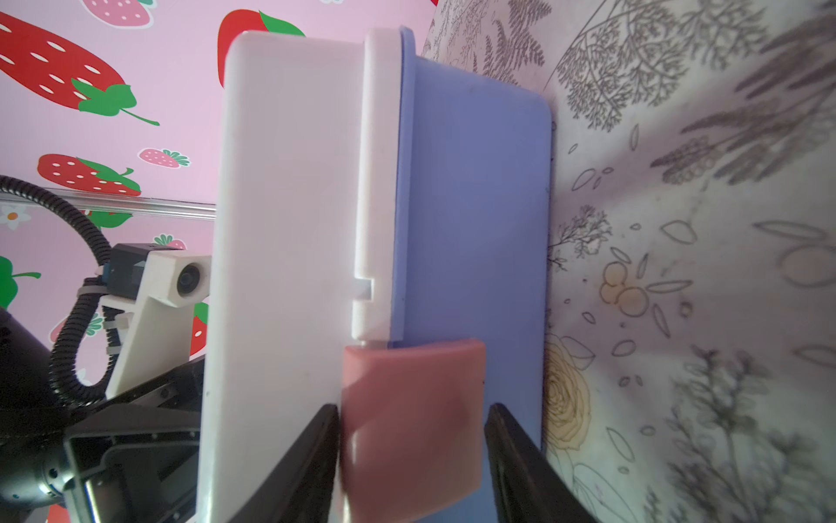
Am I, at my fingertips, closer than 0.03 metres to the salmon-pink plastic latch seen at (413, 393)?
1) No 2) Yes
2
